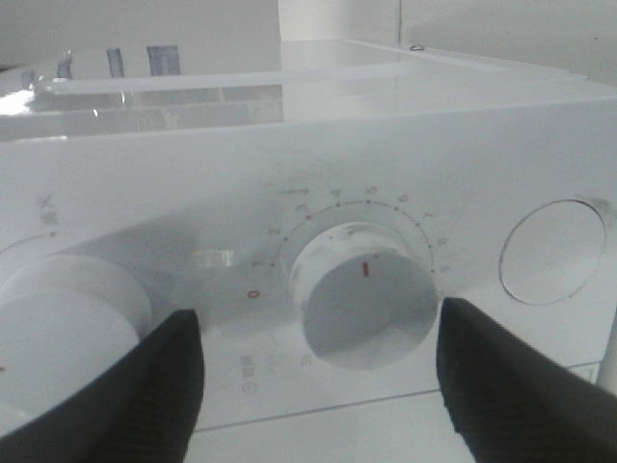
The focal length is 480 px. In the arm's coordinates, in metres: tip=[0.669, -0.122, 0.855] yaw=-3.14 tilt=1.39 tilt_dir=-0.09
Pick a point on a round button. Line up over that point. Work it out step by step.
Round button: at (553, 252)
Going straight down, the gripper lands at: (309, 338)
Offset right in the image ≈ -0.013 m (measured in the arm's xy plane; from this camera angle, the point appears right of the landing spot)
Offset up in the image ≈ 0.014 m
Image right, in the arm's axes = (cos(yaw), sin(yaw)) = (cos(-3.14), sin(-3.14)) = (-1.000, -0.002)
Image up, in the arm's axes = (-sin(yaw), cos(yaw)) = (0.002, -1.000)
Move = offset right · image right + offset up · image up = -0.013 · (-1.000, -0.002) + 0.014 · (0.002, -1.000) = (0.013, -0.014) m
New position = tip + move = (0.669, -0.122) + (0.013, -0.014) = (0.682, -0.136) m
Distance to move = √(0.013² + (-0.014)²) = 0.019 m
Lined up to begin with (within 0.02 m)? 0.019 < 0.02, so yes
